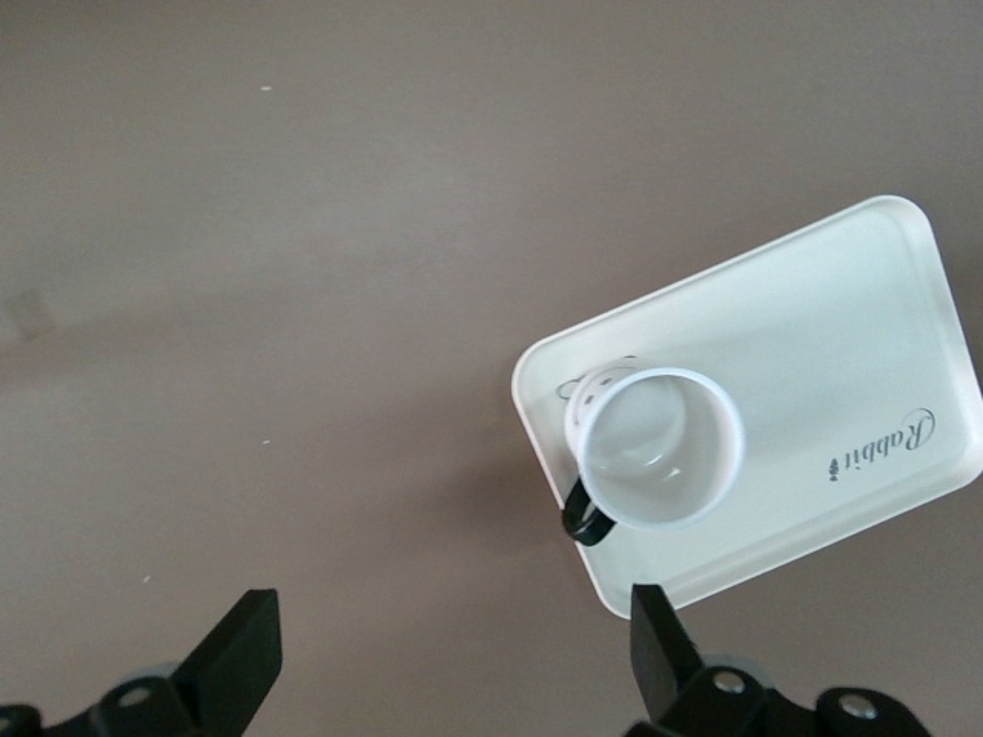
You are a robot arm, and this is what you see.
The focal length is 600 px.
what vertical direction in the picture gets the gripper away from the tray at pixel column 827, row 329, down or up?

down

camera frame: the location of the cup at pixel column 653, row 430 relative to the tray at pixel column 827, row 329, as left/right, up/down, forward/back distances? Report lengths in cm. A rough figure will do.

12 cm left, then 7 cm down, then 0 cm forward

